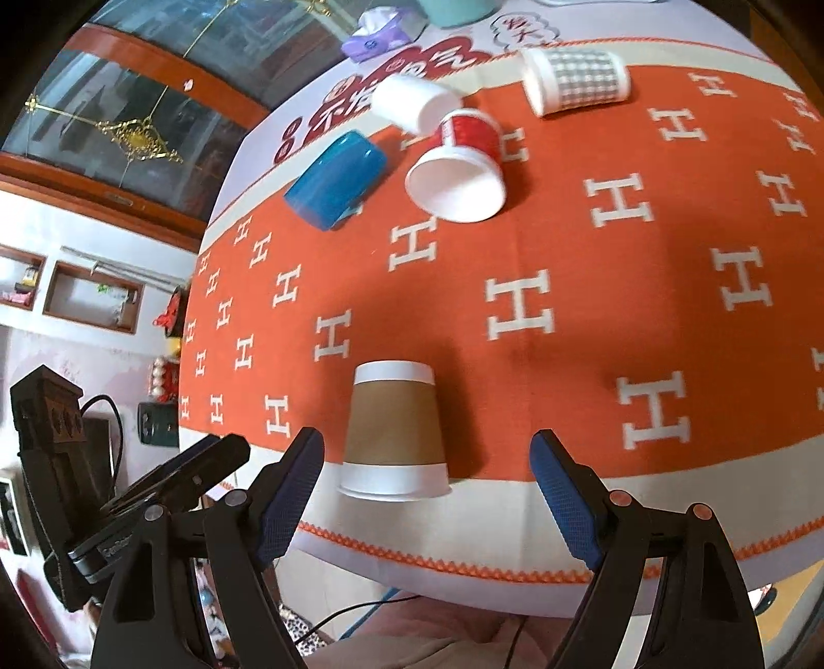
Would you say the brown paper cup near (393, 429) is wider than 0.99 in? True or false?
True.
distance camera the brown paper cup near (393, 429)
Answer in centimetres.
18.1 cm or so.
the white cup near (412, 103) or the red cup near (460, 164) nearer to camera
The red cup is nearer.
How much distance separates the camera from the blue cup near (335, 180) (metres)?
The blue cup near (335, 180) sits about 0.271 m away.
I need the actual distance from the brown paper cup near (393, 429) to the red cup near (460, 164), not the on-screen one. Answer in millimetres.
That's roughly 181 mm.
